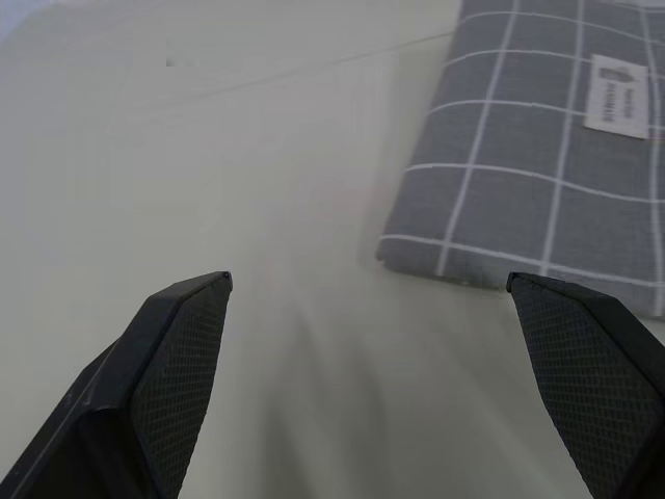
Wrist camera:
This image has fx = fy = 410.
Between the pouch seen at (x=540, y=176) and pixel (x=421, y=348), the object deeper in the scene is the pouch seen at (x=540, y=176).
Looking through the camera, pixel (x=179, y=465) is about 7.0cm away.
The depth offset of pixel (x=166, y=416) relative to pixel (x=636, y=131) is -10.3cm.
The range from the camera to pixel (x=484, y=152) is 17.6cm.
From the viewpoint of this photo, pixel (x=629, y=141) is 16.7cm away.
